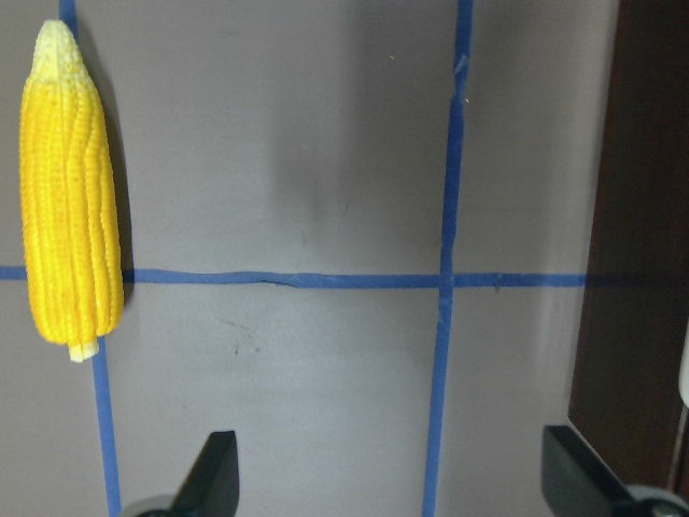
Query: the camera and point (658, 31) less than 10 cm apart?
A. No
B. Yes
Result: A.
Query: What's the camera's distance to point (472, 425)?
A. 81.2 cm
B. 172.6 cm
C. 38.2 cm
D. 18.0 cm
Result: C.
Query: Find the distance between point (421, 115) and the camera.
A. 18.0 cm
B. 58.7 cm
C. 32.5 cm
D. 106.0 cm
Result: C.
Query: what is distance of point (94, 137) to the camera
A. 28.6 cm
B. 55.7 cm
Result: A.
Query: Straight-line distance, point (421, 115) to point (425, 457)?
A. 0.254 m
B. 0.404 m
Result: A.
